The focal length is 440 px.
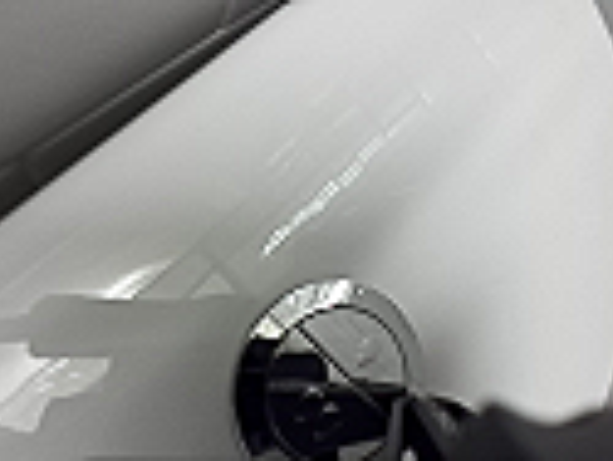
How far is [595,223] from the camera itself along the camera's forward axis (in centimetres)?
20.2

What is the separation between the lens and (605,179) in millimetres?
211

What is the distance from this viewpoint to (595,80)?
21.9cm

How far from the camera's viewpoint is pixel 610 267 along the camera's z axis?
19.8 centimetres

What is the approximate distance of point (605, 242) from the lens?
0.658 feet

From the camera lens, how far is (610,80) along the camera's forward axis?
219 mm

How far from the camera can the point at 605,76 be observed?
21.9cm

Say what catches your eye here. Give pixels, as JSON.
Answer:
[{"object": "flush button", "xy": [326, 375]}]
